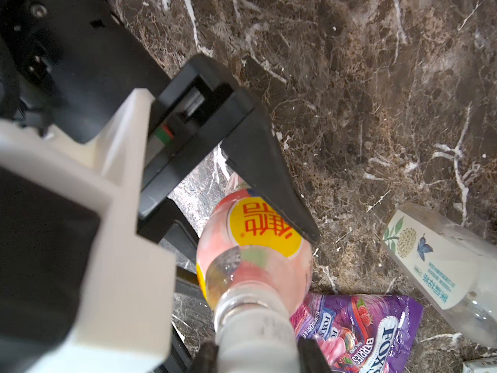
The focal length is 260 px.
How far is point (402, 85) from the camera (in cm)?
25.7
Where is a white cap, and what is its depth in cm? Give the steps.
Pixel: (258, 365)
Opposite edges: (219, 346), (296, 343)
Apparent size = √((296 - 219)² + (346 - 343)²) = 77 px
True size ≈ 2.5 cm
Distance from the camera = focal length × true size / apparent size = 260 × 2.5 / 77 = 8.4 cm
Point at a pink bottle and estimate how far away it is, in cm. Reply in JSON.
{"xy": [253, 255], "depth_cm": 11.9}
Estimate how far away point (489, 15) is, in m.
0.237
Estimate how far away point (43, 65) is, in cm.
10.4
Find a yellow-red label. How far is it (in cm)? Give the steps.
Pixel: (258, 227)
Opposite edges: (233, 206), (288, 257)
Apparent size = √((288 - 233)² + (257 - 206)²) = 75 px
True size ≈ 3.7 cm
Distance from the camera = focal length × true size / apparent size = 260 × 3.7 / 75 = 12.8 cm
